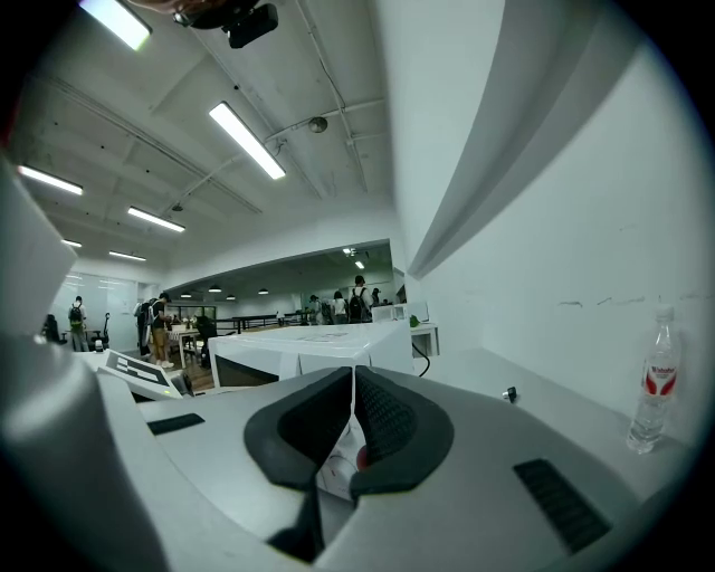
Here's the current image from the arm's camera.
**what is distance between the surface at (241, 236) and the surface at (382, 158)
Report lengths in centimeters.**
340

**How far is it from the surface at (372, 215) over to the surface at (508, 225) in centimeters?**
258

**What is the depth value of the surface at (380, 173) in centimeters?**
244

